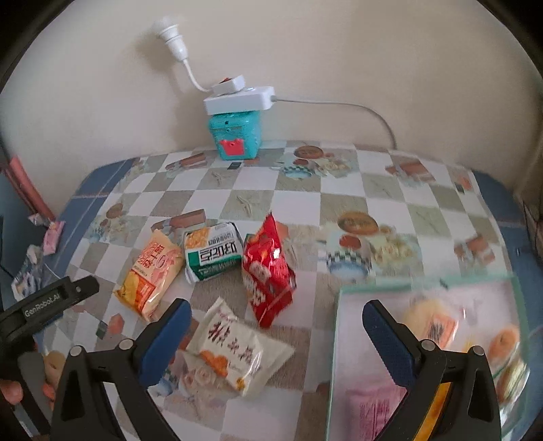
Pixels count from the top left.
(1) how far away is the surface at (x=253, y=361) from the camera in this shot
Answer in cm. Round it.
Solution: Approx. 16 cm
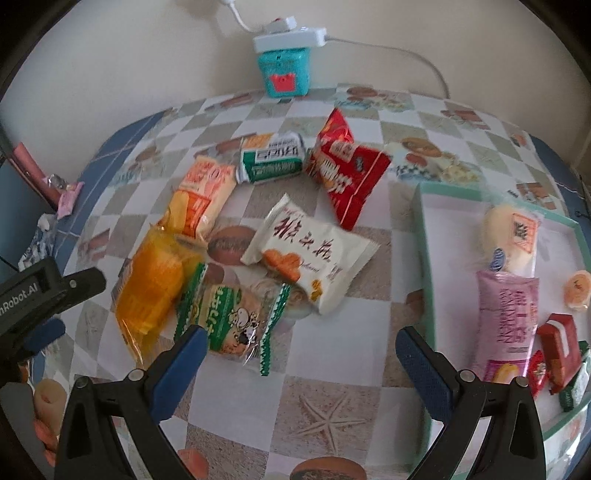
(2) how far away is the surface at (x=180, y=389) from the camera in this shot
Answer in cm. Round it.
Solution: Approx. 7 cm
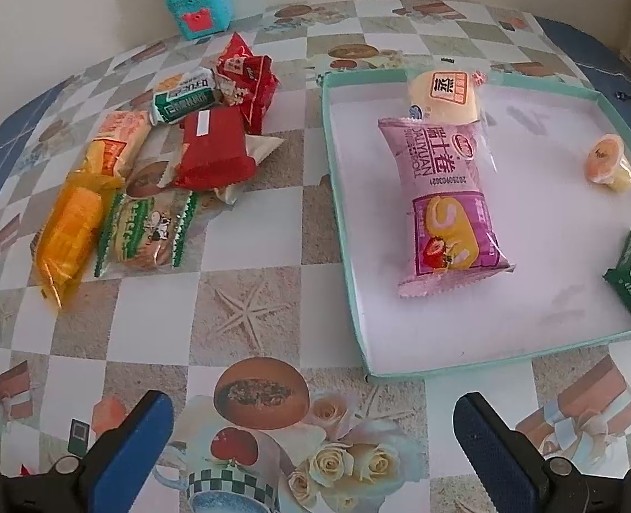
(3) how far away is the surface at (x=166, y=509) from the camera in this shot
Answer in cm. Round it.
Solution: Approx. 14 cm
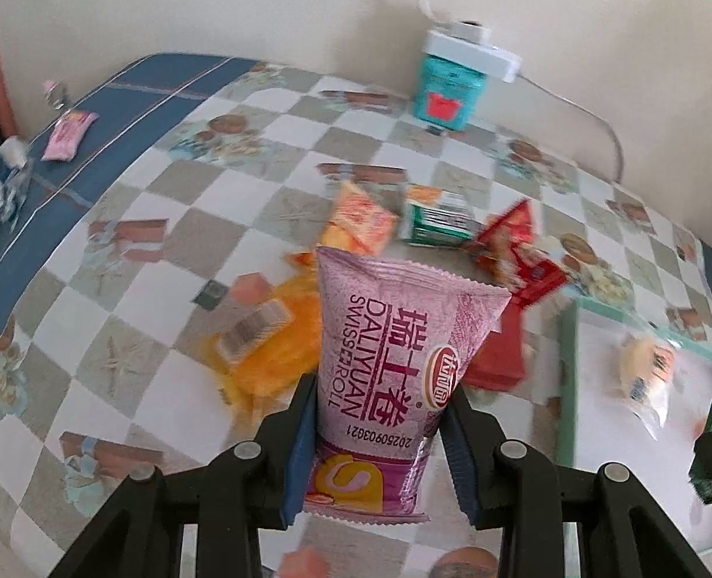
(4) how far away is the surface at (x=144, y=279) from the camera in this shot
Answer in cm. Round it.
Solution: Approx. 26 cm
